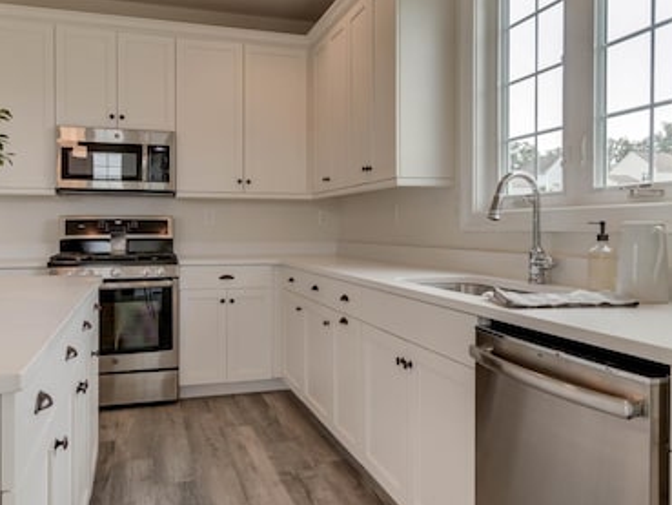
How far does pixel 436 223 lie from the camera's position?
301 cm

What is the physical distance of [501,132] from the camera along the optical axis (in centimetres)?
260

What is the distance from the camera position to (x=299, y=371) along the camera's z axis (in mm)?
3453

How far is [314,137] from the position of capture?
4059mm

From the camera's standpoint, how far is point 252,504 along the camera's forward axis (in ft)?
7.60

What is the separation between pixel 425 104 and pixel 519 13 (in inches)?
22.3

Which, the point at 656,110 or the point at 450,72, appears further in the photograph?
the point at 450,72

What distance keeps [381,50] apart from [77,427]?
2.15 m

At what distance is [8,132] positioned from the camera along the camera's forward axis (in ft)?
11.5

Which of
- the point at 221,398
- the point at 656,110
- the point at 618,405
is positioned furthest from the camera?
the point at 221,398

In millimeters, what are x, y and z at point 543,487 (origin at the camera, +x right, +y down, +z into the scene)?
(474, 536, 1351)

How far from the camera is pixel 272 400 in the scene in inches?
148

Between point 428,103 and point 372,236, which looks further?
point 372,236

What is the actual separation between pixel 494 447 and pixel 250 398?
8.23ft

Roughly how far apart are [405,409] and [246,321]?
1.92 metres

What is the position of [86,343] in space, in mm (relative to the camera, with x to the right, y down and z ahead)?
(-904, 327, 2057)

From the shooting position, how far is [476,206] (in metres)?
2.69

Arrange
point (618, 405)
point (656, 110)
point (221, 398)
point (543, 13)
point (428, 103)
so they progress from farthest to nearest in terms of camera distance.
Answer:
point (221, 398) > point (428, 103) > point (543, 13) > point (656, 110) > point (618, 405)

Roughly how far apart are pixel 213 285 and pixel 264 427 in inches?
39.0

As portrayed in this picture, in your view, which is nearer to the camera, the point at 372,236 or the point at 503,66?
the point at 503,66

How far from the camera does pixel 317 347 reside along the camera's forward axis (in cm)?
310

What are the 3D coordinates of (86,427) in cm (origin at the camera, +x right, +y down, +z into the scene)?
(-90, 63, 206)

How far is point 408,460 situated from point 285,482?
28.5 inches
